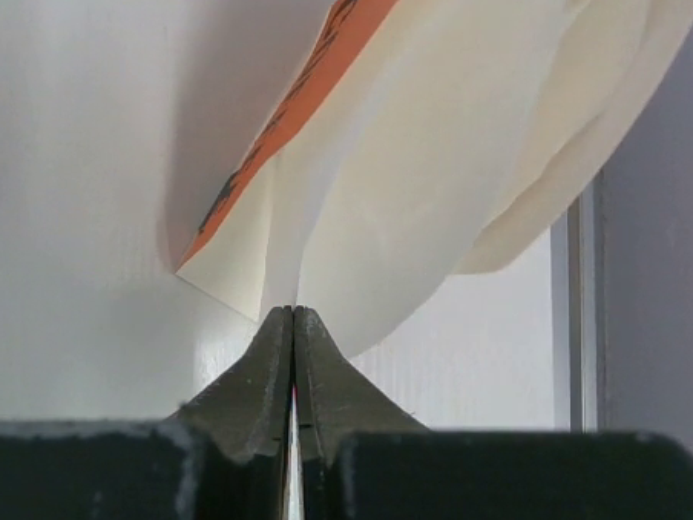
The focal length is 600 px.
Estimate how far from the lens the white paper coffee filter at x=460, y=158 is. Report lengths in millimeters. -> 158
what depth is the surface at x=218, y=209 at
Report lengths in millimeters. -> 196
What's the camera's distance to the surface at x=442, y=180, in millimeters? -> 161
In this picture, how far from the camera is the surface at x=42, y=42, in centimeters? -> 18.6
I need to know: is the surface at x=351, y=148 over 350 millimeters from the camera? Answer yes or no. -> no
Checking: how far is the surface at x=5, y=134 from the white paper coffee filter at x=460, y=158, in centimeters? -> 13.9
